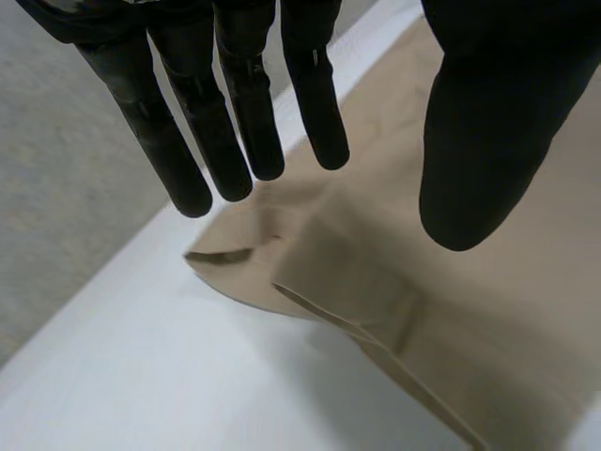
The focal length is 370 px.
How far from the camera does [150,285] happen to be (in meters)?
0.465

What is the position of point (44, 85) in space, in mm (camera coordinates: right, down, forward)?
(-407, -228, 578)

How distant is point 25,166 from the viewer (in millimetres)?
586

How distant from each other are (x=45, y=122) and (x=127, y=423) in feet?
1.702

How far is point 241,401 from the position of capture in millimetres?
234

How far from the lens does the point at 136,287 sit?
0.491m

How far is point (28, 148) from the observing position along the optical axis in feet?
1.915

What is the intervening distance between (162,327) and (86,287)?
1.205 ft

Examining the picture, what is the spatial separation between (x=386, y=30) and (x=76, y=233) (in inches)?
25.63

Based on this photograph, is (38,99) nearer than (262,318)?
No

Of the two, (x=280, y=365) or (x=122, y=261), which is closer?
(x=280, y=365)

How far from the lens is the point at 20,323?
2.046 feet

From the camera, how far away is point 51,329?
602 millimetres

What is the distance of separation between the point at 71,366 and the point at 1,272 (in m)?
0.281

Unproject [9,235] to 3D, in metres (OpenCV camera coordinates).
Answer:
(-0.473, 0.011, 0.592)

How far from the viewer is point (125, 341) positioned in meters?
0.397

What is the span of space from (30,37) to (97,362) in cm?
50.4

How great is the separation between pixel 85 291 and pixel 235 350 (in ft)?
1.594

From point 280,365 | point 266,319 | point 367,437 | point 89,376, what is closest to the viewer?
point 367,437

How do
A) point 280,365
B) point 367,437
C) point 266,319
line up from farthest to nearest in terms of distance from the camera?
point 266,319 > point 280,365 > point 367,437

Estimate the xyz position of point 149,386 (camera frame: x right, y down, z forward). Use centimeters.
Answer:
(-12.7, 13.3, 30.8)

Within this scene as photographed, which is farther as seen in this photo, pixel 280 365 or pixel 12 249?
pixel 12 249

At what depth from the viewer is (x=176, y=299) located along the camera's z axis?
391 millimetres
